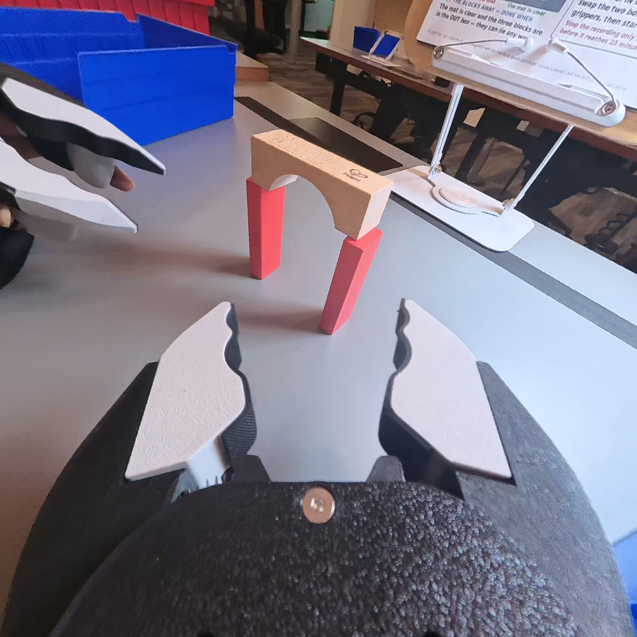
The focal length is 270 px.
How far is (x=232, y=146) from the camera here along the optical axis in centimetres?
43.6

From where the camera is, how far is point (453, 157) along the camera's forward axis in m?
2.914

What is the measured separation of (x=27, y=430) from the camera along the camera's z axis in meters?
0.153

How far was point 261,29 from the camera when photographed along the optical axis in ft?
9.283

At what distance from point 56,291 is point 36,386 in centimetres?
8.5

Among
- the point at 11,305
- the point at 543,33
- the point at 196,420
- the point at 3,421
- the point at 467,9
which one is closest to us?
the point at 196,420

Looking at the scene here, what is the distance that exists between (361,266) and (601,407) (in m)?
0.246

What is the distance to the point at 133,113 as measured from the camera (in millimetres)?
353

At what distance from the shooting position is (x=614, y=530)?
0.558 ft

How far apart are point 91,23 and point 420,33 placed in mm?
508

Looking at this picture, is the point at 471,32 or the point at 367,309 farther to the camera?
the point at 471,32

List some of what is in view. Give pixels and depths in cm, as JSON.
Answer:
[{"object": "arch", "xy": [320, 182], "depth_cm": 15.8}]

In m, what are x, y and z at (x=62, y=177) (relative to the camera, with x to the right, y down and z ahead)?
(-0.156, -0.085, 0.162)

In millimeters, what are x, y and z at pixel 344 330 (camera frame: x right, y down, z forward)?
(23, 11, 236)

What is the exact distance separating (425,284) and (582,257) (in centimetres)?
29.5

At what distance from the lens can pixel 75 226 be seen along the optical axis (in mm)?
183

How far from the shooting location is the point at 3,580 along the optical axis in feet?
0.384

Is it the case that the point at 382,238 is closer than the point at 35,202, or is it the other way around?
the point at 35,202
